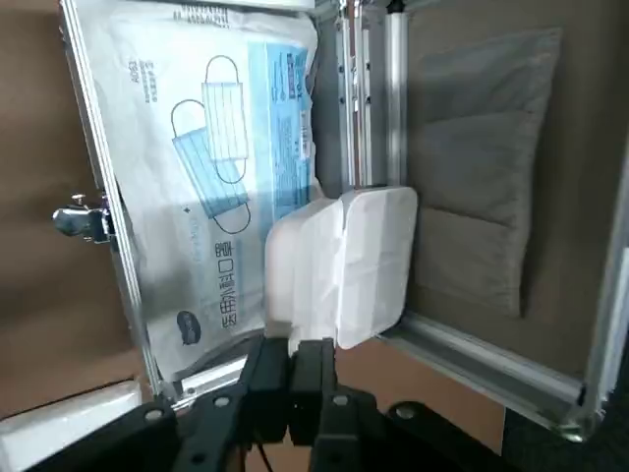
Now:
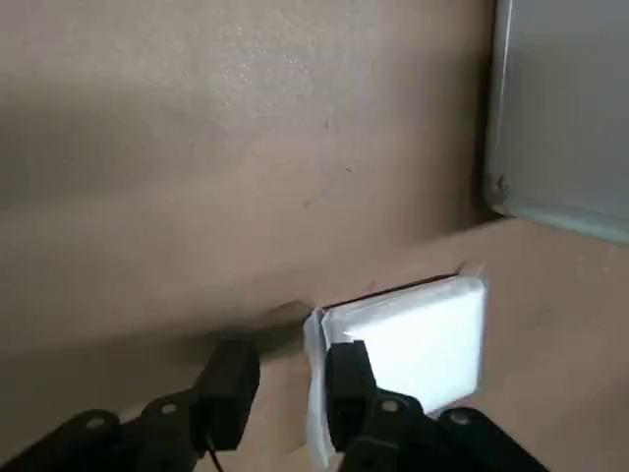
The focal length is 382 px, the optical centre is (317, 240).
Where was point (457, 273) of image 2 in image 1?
[129, 379]
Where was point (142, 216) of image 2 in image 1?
out of view
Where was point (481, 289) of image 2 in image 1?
[135, 392]
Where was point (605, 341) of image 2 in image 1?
hidden
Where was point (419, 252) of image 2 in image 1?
[85, 371]
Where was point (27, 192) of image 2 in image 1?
out of view
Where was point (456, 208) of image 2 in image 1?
[115, 339]
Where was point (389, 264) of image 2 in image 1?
[58, 382]
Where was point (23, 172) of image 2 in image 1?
out of view
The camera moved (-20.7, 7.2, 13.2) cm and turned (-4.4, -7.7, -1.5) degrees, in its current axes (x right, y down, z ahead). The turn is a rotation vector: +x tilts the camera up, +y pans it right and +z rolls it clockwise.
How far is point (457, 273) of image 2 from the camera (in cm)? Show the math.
In image 1: (129, 379)
Lens distortion: small
Without the rotation = (129, 379) rotated by (4.4, 7.7, 1.5) degrees = (190, 336)
Parallax in x = 190 - 457 = -267 px
Pixels from centre = 190 - 317 = -127 px
Depth = (focal length · move right - pixels from centre · move ahead) / parallax = (382 · (-20.7) - (-127) · 13.2) / (-267) = (-7907.4 - (-1676.4)) / (-267) = -6231 / (-267) = 23.3 cm
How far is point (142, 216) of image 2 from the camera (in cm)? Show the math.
In image 1: out of view, so can't triangulate
Estimated depth ≈ 14.5 cm
